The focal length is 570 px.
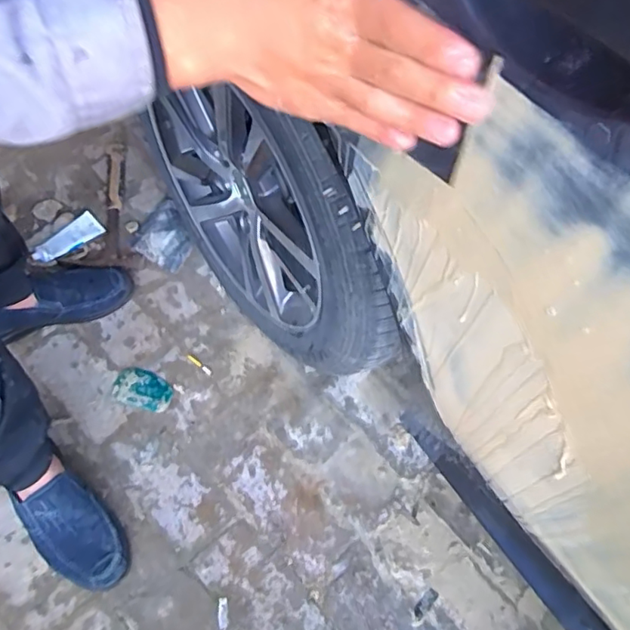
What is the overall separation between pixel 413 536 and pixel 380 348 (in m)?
0.35

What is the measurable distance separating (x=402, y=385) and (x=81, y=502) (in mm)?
538

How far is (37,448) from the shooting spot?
0.76 meters

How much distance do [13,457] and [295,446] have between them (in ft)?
1.36

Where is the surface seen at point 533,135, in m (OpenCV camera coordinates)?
(0.108, -0.089, 0.283)

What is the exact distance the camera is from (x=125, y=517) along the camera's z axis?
2.827 ft

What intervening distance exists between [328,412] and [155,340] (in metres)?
0.34

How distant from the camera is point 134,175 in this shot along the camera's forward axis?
1194mm

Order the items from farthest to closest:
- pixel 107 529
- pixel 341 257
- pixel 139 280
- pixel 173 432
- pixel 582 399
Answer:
pixel 139 280, pixel 173 432, pixel 107 529, pixel 341 257, pixel 582 399

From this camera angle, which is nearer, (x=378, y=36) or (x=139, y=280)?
(x=378, y=36)

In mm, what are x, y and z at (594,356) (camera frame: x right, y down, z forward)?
(157, 23, 321)

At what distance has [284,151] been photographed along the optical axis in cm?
58.6

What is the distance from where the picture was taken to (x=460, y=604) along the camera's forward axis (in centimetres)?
83.8

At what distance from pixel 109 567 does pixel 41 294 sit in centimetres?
45.8

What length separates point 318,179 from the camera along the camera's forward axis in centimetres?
56.9

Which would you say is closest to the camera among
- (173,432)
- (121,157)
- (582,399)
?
(582,399)

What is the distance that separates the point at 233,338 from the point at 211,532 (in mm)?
336

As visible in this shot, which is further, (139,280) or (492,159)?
(139,280)

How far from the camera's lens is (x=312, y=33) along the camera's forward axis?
1.046ft

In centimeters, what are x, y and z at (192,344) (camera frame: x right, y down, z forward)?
(-22.1, 5.4, 102.7)

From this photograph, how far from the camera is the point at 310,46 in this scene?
324 millimetres

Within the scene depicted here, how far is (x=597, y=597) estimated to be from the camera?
480mm

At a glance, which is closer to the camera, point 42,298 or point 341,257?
point 341,257
